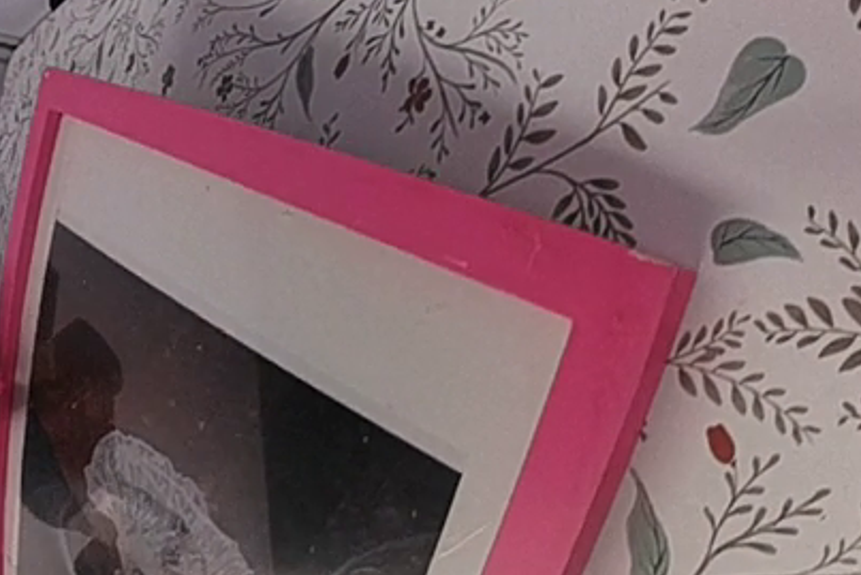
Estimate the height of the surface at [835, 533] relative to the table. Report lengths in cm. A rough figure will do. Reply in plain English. It's 0 centimeters up.
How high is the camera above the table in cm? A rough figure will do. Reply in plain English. It's 17 centimeters up.
